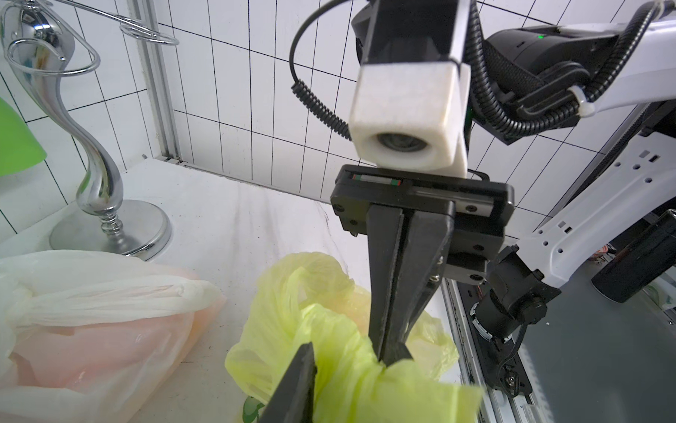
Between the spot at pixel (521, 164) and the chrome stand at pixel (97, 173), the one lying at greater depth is the spot at pixel (521, 164).
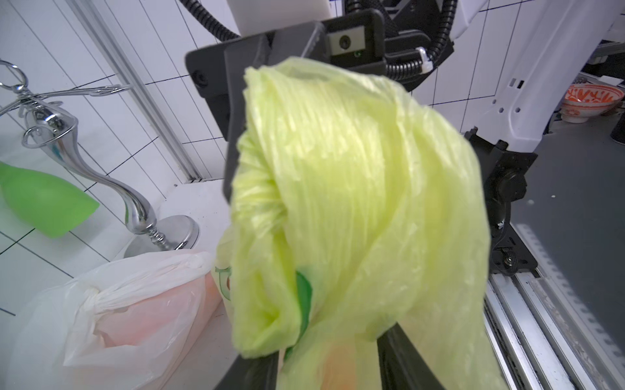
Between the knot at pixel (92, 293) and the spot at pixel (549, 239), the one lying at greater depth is the spot at pixel (549, 239).
